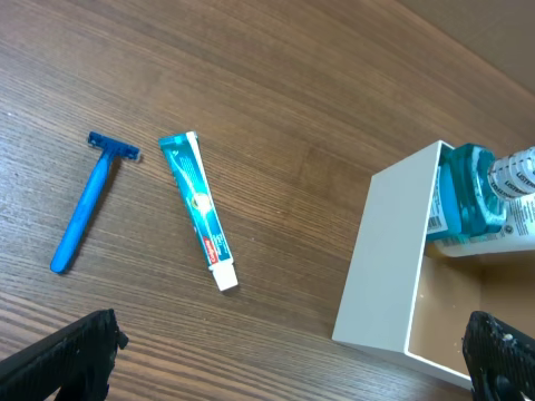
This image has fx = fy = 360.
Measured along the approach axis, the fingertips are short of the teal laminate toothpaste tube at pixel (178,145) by 23.7 cm.
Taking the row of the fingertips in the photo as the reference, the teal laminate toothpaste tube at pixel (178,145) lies above it.
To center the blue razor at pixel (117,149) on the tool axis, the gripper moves 14.4 cm left and 2.0 cm down.
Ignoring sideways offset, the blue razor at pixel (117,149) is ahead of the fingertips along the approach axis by 21.3 cm.
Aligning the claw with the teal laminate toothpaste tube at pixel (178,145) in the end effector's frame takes 10.0 cm left and 2.4 cm down.
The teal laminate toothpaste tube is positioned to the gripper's left.
